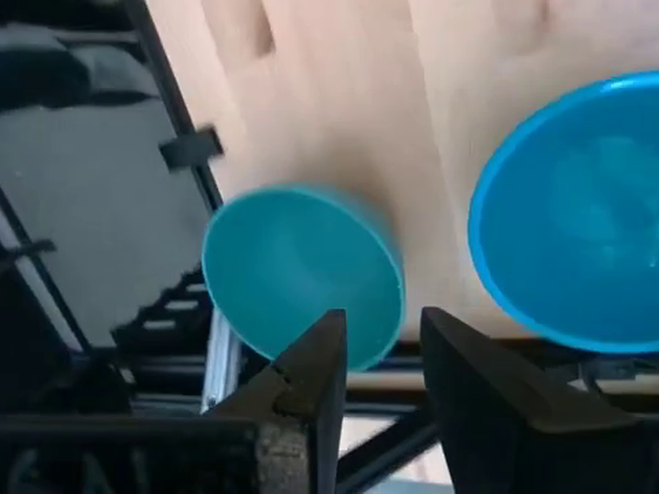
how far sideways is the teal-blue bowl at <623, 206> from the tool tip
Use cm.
right 16.6 cm
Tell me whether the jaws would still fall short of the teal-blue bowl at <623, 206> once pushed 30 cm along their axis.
no
